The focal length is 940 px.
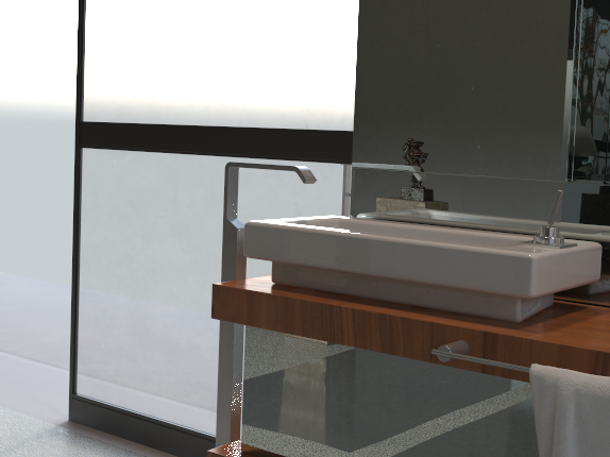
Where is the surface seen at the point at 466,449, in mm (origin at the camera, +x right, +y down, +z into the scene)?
(321, 439, 1881)

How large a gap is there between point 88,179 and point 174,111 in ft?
2.55

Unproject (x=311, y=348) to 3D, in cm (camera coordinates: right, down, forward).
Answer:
(2, 27, 211)

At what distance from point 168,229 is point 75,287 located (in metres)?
2.27

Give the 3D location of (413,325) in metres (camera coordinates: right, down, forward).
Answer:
(0.22, 0.19, 1.88)

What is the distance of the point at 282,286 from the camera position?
223 centimetres

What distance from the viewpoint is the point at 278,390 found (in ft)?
7.16

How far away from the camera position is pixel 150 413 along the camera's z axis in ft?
26.2

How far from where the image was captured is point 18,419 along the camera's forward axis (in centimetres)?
347

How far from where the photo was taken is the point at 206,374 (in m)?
8.39

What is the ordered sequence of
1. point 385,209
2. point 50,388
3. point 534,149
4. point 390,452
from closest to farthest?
point 390,452 → point 534,149 → point 385,209 → point 50,388

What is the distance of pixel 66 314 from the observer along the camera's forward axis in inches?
214

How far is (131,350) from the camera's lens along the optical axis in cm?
895

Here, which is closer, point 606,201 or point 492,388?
point 492,388

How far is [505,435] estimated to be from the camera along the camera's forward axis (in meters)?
1.82

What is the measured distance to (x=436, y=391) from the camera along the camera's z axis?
1917mm

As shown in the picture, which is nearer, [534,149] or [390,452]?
[390,452]

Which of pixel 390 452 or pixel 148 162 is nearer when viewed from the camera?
pixel 390 452

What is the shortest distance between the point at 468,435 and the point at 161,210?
4014mm

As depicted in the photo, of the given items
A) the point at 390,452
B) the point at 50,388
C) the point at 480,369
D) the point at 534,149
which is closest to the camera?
the point at 480,369

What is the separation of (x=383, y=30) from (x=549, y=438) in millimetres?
1227

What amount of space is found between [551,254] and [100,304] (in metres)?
8.53

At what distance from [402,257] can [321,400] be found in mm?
387
